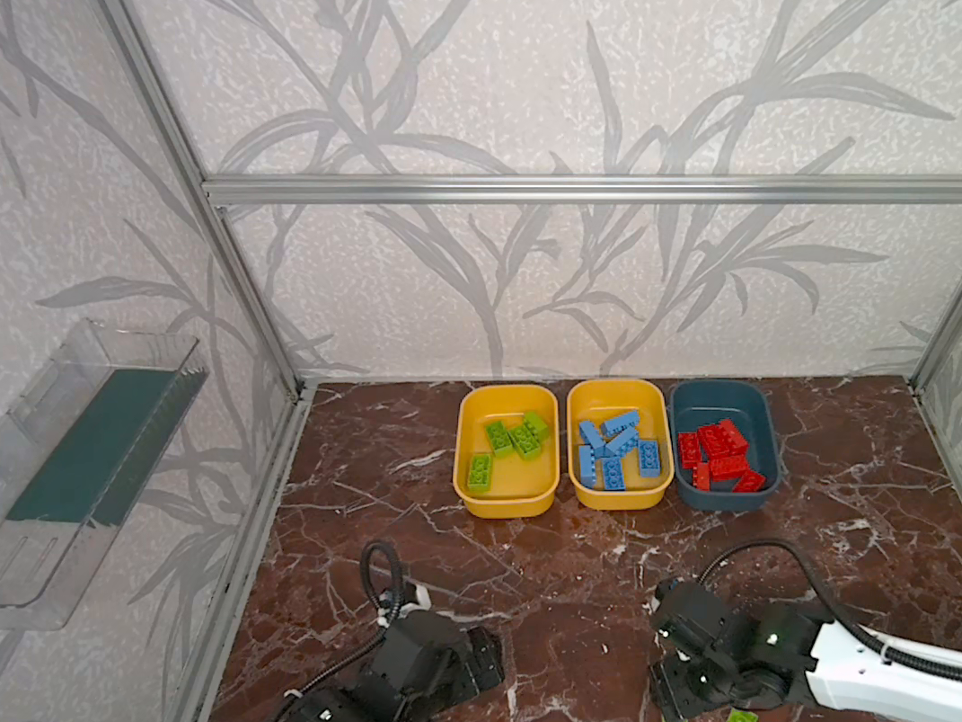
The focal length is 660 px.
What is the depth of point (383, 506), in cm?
105.9
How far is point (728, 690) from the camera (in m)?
0.653
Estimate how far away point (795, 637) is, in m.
0.573
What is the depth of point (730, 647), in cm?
61.8
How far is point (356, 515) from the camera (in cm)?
105.1
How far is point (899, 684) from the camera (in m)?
0.503
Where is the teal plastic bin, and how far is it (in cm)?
(756, 422), 113.7 cm
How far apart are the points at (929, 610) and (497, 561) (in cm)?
63.0
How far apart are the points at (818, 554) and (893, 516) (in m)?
0.152
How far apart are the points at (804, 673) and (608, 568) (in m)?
0.463
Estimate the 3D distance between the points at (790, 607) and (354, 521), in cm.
70.5
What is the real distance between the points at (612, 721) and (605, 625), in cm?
13.1
